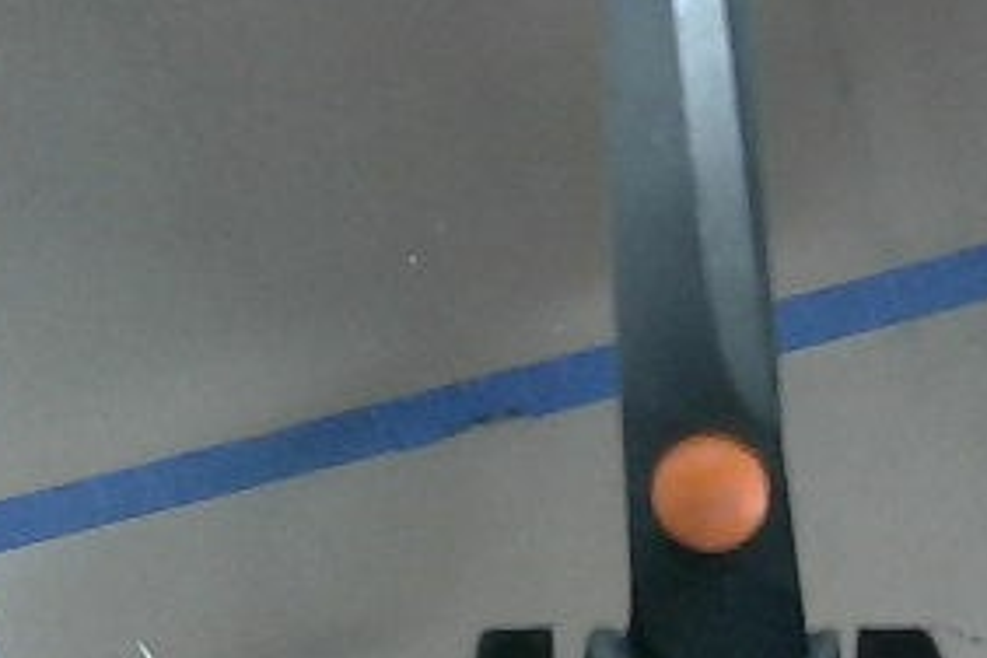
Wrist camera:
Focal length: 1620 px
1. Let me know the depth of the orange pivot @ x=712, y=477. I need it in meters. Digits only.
0.141
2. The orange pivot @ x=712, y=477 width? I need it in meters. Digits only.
0.010
